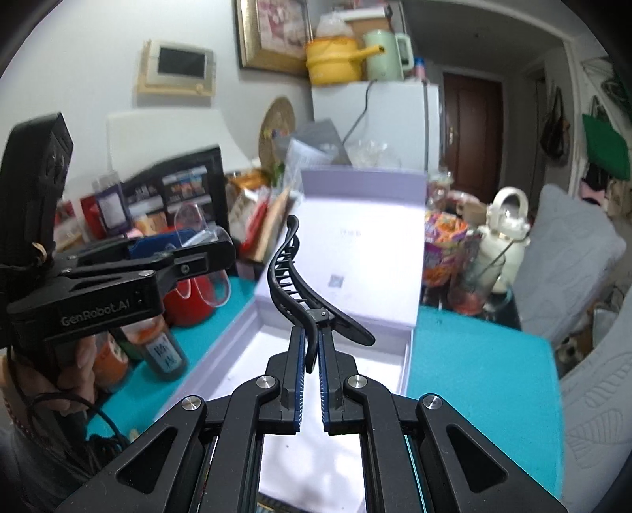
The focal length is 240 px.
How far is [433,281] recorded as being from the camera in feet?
1.335

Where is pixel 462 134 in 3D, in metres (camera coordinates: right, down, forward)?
(2.173, -1.924, 2.584)

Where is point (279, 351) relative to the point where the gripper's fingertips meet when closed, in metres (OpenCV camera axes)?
(-0.044, 0.077, 0.190)

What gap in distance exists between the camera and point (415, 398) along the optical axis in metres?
0.237

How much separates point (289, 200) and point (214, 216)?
14.9cm

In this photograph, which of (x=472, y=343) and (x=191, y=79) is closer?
(x=472, y=343)

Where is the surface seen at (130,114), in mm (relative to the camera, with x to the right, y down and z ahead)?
(-396, -340, 340)

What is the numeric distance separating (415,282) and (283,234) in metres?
0.251

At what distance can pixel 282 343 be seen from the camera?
1.090 ft

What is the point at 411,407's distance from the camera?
6.7cm

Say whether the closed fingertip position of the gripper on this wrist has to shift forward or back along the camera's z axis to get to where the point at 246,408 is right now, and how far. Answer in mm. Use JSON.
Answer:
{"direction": "back", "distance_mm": 66}

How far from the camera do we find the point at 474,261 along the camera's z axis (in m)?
0.293

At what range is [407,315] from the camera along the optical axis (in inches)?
10.63

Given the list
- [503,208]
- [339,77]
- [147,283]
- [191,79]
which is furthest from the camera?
[339,77]

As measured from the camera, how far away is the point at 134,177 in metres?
0.344

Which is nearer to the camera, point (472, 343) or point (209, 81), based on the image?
point (472, 343)

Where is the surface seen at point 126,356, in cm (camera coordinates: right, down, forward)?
(-29.6, 14.0, 29.0)

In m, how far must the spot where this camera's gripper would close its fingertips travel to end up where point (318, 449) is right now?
0.169

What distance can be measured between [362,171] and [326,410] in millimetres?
382

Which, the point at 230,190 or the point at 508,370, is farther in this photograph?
the point at 230,190

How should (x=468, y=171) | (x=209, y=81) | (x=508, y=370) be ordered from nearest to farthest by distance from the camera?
(x=508, y=370) → (x=209, y=81) → (x=468, y=171)

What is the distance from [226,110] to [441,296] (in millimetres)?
730

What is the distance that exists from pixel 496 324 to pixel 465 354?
0.088 metres

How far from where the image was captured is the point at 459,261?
0.333 metres

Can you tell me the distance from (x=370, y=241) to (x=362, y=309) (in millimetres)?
109

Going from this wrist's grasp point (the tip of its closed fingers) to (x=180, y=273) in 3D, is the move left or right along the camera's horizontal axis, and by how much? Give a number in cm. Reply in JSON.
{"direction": "left", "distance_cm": 7.0}

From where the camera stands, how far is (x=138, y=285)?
0.258 feet
